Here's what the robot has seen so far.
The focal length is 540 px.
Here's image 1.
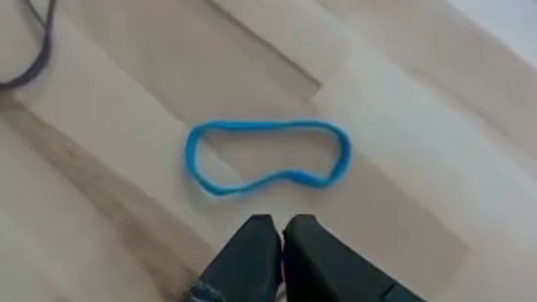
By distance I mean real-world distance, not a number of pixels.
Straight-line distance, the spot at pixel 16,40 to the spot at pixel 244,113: 12 centimetres.
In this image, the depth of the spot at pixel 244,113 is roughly 25 centimetres.
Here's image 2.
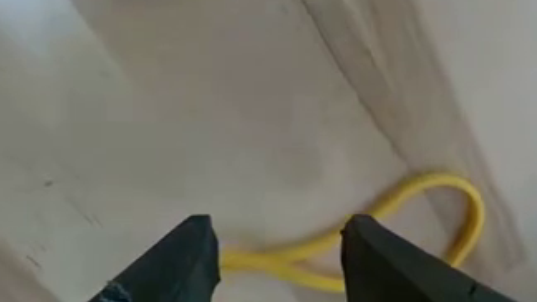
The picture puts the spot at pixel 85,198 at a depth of 11 centimetres.
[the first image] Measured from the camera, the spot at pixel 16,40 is 25 centimetres away.
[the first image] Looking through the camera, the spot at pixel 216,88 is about 25 centimetres away.
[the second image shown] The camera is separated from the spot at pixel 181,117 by 11 centimetres.
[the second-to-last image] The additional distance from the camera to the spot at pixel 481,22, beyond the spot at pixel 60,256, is 4 centimetres.
